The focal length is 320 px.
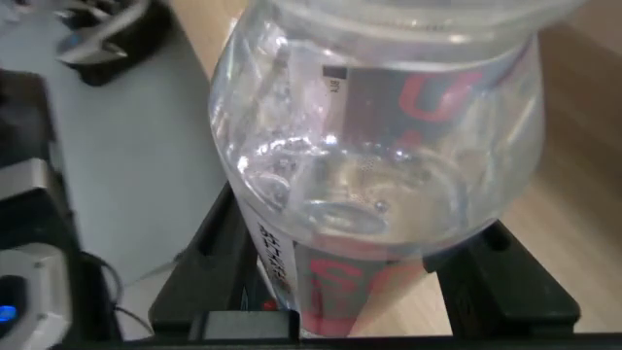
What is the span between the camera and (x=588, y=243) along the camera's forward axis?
0.309 metres

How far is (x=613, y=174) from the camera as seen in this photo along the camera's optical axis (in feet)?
1.105

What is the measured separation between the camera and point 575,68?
41.3cm

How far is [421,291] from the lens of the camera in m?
0.315

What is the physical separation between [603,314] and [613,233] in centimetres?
8.2

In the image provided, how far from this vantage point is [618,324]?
274mm

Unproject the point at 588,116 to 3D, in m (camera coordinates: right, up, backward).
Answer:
(0.333, 0.068, -0.376)

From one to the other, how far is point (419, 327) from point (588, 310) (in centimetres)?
14.9

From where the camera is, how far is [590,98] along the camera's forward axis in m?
0.387

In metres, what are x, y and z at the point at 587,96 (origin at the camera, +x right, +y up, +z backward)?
(0.344, 0.094, -0.389)

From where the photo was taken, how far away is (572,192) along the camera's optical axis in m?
0.336

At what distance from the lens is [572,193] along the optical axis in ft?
1.099

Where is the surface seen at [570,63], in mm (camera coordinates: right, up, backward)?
(347, 145, -418)

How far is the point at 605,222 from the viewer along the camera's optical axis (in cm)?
31.5

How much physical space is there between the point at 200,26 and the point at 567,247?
687mm
